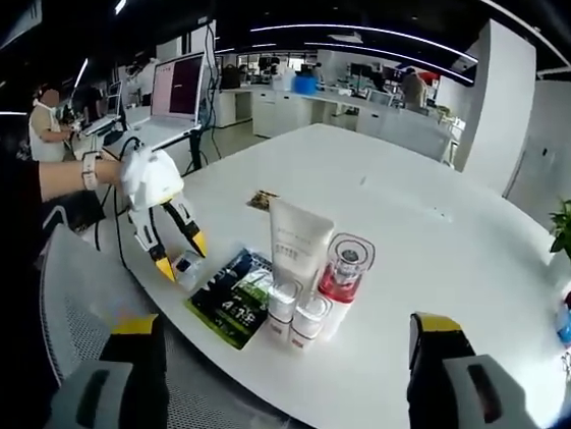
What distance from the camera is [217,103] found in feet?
10.362

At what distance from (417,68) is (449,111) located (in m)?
1.240

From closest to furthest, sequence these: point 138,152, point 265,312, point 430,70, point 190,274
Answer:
point 138,152
point 265,312
point 190,274
point 430,70

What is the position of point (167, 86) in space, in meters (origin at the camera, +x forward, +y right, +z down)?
(0.573, -0.413, -0.455)

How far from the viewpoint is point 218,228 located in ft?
1.376

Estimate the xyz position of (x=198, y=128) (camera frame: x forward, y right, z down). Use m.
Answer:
(0.572, -0.258, -0.258)

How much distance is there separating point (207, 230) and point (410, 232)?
44.5cm

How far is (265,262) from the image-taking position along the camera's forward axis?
351mm

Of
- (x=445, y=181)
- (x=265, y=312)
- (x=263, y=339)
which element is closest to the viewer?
(x=263, y=339)

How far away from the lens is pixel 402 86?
111.41 inches

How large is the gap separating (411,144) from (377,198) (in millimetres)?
765

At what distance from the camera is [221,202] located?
1.611 ft

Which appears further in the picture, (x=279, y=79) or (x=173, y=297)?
(x=279, y=79)

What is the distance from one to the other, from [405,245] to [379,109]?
2315 mm

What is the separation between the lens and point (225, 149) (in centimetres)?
263.9

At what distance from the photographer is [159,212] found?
0.452 meters

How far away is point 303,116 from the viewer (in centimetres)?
262.8

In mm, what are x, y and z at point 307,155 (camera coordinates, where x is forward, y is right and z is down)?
(746, 79, -211)

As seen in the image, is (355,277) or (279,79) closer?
(355,277)

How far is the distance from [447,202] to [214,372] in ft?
2.473

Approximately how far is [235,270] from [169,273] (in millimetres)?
108

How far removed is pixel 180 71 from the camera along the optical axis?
0.520 metres

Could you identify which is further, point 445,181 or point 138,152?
point 445,181
